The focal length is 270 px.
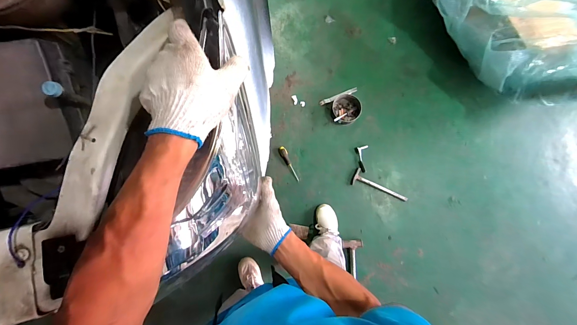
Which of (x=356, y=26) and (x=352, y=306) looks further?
(x=356, y=26)

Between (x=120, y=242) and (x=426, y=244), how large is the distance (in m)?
1.499

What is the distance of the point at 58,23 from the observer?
0.413 meters

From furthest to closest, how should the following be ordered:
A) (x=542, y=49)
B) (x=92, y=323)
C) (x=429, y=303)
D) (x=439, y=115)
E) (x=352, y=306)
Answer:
1. (x=439, y=115)
2. (x=429, y=303)
3. (x=542, y=49)
4. (x=352, y=306)
5. (x=92, y=323)

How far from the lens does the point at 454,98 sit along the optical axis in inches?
62.25

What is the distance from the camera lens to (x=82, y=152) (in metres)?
0.363

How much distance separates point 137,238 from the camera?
0.271 metres

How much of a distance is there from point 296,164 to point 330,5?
3.343ft

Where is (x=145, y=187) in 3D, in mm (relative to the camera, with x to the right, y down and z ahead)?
(-145, 25, 268)

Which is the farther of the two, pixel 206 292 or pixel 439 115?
pixel 439 115

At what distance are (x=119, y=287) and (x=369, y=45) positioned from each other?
164.3 cm

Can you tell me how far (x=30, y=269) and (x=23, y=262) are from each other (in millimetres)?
13

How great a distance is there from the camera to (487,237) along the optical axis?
1.384 meters

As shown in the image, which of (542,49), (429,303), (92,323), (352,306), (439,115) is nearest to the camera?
(92,323)

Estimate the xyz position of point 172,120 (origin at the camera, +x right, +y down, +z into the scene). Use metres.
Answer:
(-0.119, -0.044, 0.274)

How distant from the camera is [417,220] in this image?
1426 millimetres

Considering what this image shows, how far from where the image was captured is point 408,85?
1593 mm

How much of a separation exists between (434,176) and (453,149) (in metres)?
0.225

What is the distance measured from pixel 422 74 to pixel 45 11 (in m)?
1.711

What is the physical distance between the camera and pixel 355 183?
1.472 metres

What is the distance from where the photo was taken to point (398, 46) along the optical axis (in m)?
1.603

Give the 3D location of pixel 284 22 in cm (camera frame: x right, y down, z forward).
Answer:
(-2.6, -85.8, 162.1)

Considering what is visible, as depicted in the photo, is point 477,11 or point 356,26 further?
point 356,26
